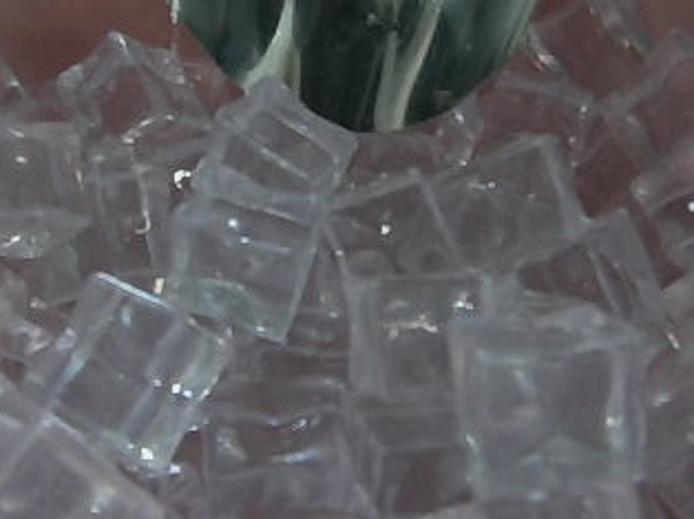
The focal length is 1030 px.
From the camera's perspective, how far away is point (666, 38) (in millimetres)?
221

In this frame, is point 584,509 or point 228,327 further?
point 228,327

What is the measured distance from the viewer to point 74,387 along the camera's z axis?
17.1 cm

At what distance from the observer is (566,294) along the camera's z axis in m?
0.193

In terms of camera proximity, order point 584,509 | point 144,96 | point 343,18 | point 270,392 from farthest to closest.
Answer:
point 144,96
point 343,18
point 270,392
point 584,509

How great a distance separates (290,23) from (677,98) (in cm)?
8.0

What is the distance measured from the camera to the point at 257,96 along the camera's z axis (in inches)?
8.45

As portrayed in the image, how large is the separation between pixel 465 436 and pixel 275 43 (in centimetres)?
9.0

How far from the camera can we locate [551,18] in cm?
23.2

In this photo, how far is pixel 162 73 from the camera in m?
0.230

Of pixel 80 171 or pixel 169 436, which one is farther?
pixel 80 171

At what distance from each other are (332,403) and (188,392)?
0.024m

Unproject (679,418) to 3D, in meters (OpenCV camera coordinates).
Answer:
(0.051, 0.024, 0.163)

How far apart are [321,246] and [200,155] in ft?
0.122

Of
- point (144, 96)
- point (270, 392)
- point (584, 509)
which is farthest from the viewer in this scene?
point (144, 96)

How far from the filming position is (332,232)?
0.200 meters

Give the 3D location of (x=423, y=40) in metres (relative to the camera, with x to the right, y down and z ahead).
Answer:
(0.015, -0.044, 0.205)

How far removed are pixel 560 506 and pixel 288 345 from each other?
2.22 inches

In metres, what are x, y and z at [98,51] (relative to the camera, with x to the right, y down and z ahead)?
(-0.057, -0.048, 0.230)

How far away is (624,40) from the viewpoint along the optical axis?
0.222m

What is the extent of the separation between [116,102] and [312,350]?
8.0 centimetres

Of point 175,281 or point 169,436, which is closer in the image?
point 169,436

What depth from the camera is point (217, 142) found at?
20.8 centimetres
